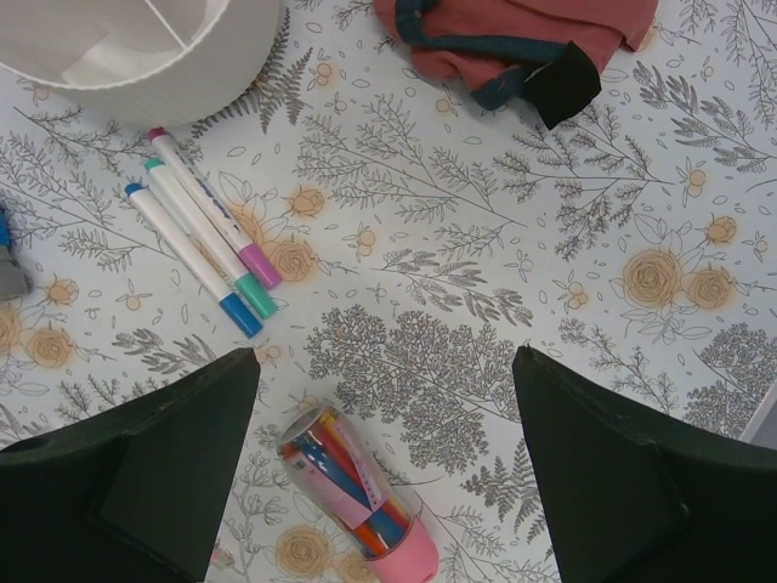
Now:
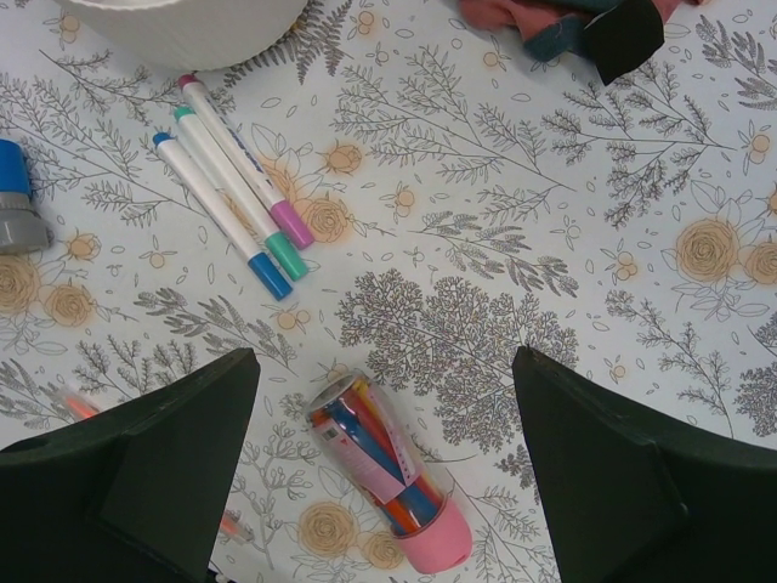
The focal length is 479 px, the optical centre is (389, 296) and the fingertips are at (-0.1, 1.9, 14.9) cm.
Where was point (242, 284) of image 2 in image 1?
[215, 323]
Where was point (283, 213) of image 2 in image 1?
[251, 255]
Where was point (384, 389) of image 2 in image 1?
[351, 419]
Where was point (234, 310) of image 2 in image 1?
[208, 347]
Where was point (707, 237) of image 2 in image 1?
[651, 266]
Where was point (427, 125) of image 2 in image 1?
[385, 169]
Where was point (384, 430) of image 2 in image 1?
[350, 460]
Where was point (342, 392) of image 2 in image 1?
[312, 424]
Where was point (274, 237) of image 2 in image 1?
[244, 278]
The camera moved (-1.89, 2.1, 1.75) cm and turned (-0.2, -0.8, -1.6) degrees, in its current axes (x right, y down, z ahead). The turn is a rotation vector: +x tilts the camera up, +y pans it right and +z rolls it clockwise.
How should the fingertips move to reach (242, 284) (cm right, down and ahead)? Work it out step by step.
Same point in image 1: (215, 323)
Lens distortion: small
Without the rotation = (215, 323) rotated by (0.2, 0.8, 1.6) degrees = (222, 316)
Shift in y = 316 - 284 = 32 px
Pixels from centre = 316 - 296 = 20 px
Depth = (focal length * move down - pixels from centre * move ahead) / shift = (479 * 2.1 - 20 * 1.75) / 32 = (1005.9 - 35) / 32 = 970.9 / 32 = 30.3 cm
Right of the camera = (x - centre x) * depth / focal length = (242 - 389) * 30.3 / 479 = -9.3 cm
Down from the camera = (y - centre y) * depth / focal length = (284 - 296) * 30.3 / 479 = -0.8 cm
Offset = (right, down, depth) - fingertips = (-9.3, -0.8, 30.3) - (-0.1, 1.9, 14.9) = (-9.2, -2.7, 15.4) cm
Would closing now pinch that exact spot? no
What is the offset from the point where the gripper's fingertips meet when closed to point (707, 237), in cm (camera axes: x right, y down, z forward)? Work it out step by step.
Same point in image 1: (651, 266)
Lens distortion: small
Without the rotation = (651, 266) rotated by (0.2, 0.8, 1.6) degrees = (661, 272)
Shift in x = 661 - 707 = -46 px
Pixels from centre = 661 - 389 = 272 px
Depth = (focal length * move right - pixels from centre * move ahead) / shift = (479 * (-1.89) - 272 * 1.75) / (-46) = (-905.31 - 476) / (-46) = -1381.31 / (-46) = 30.0 cm
Right of the camera ≈ 20.2 cm
Down from the camera ≈ -3.8 cm
Offset = (right, down, depth) - fingertips = (20.2, -3.8, 30.0) - (-0.1, 1.9, 14.9) = (20.3, -5.7, 15.1) cm
Would closing now pinch that exact spot? no
